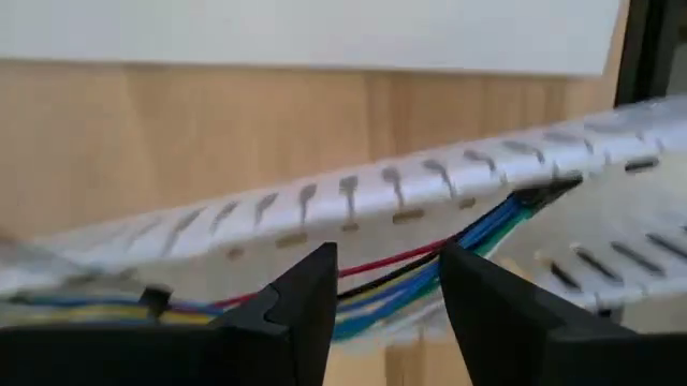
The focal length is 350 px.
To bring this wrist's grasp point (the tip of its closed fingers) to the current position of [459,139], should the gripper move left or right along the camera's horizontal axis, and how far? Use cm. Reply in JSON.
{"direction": "right", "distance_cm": 4.0}

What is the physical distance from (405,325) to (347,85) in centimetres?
12.1

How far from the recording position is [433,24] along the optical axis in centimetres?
13.5

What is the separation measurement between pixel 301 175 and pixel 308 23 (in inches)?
2.37

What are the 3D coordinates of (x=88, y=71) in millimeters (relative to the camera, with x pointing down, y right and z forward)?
(-48, -98, 130)

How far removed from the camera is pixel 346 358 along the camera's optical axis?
0.18 metres

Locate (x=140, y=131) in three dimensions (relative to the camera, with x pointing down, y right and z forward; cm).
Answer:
(-2.6, -8.3, 13.9)

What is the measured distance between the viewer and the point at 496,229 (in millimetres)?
154

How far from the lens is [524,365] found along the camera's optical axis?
62mm

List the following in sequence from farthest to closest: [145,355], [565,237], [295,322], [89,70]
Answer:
[565,237] → [89,70] → [295,322] → [145,355]

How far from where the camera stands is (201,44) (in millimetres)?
128

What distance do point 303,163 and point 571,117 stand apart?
0.12 meters

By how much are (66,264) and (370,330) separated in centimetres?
14.2

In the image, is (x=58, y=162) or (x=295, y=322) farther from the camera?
(x=58, y=162)

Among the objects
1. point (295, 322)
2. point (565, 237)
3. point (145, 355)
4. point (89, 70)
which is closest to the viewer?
point (145, 355)

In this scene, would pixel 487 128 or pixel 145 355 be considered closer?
pixel 145 355

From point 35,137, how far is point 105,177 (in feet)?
0.09

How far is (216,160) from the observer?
0.14m

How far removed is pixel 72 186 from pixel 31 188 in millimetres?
15

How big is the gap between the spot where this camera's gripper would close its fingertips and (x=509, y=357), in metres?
0.05

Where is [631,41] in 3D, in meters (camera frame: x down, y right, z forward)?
(-0.067, 0.122, 0.147)

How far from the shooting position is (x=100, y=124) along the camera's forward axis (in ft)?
0.45

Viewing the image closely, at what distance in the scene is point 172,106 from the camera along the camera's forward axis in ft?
0.45

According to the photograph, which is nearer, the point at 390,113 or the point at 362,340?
the point at 390,113

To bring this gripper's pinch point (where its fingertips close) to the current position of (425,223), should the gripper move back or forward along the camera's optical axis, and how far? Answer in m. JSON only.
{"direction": "forward", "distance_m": 0.054}

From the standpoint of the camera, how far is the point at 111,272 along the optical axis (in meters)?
0.15

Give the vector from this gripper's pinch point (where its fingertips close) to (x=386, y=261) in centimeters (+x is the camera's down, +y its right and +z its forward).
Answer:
(1.2, 0.9, 5.8)
